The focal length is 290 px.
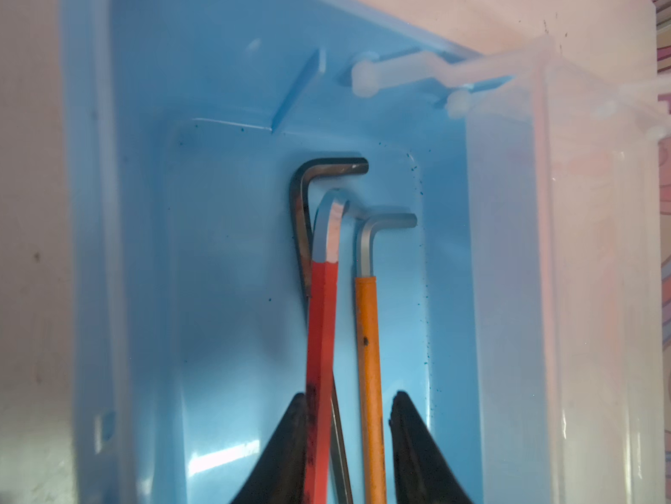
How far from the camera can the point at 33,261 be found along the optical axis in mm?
102

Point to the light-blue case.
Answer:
[143, 228]

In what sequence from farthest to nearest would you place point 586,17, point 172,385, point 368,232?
point 586,17
point 368,232
point 172,385

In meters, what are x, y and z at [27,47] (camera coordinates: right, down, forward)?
(-0.105, -0.066, 0.102)

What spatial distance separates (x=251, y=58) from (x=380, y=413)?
0.527 ft

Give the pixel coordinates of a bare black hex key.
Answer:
(302, 209)

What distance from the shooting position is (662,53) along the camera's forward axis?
0.44m

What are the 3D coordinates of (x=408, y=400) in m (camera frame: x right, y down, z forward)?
(0.022, 0.042, 0.087)

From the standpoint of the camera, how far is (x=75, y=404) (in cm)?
10.7

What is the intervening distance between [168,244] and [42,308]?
43mm

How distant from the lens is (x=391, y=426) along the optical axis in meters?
0.09

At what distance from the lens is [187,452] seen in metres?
0.12

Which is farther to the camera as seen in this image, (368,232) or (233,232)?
(368,232)

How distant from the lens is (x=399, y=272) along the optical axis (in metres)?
0.17

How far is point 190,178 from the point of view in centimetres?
12.1

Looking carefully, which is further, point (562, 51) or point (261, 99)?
point (562, 51)

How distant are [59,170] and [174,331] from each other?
0.07 m

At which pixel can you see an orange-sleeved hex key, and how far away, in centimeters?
(368,352), 15.1 centimeters

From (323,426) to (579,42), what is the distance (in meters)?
0.42

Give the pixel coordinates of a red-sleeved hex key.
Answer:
(320,335)

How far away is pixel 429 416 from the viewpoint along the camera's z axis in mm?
181
